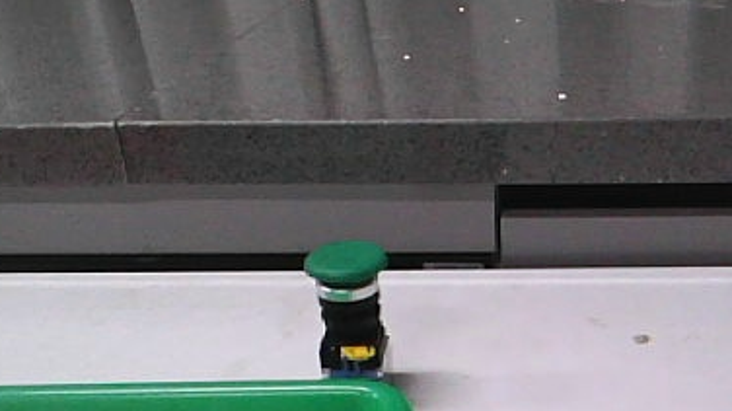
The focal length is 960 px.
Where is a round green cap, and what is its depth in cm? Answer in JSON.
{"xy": [351, 261], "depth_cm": 44.0}
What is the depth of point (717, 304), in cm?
55.6
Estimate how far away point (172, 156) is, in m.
0.577
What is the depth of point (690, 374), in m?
0.489
